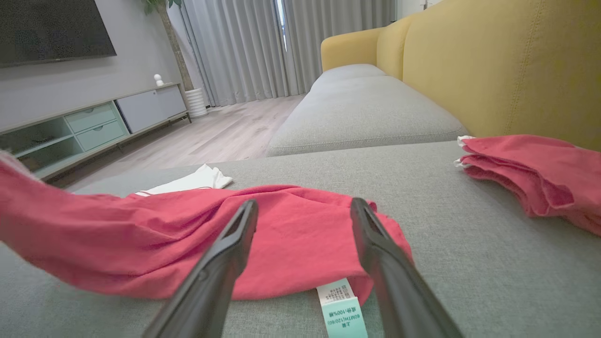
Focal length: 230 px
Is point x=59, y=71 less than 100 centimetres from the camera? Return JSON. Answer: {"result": false}
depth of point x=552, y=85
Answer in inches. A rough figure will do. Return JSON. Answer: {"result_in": 17}
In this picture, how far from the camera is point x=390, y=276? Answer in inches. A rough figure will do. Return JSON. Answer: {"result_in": 3}
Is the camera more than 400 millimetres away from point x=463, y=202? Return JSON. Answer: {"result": false}
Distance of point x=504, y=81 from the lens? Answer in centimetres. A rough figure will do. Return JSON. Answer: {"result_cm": 49}
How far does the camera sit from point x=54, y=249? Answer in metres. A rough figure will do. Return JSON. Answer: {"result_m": 0.19}
